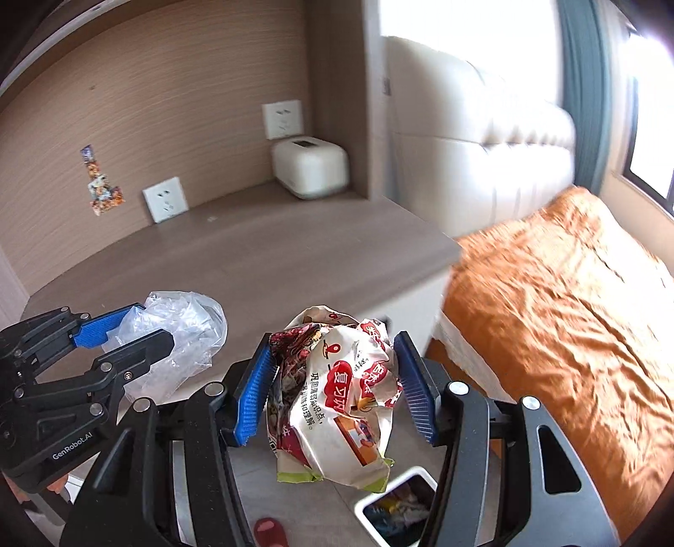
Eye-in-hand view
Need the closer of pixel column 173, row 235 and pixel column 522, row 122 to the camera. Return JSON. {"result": "pixel column 173, row 235"}
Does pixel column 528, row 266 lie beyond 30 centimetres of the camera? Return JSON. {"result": true}
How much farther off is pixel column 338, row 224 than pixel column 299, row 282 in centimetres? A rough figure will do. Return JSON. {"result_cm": 9}
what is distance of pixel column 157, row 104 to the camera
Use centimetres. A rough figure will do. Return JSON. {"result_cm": 33}
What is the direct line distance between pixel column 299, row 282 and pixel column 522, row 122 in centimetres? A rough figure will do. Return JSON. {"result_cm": 96}
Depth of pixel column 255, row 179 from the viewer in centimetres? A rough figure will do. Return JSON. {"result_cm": 55}
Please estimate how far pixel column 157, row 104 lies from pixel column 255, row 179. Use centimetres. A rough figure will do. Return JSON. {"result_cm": 30}
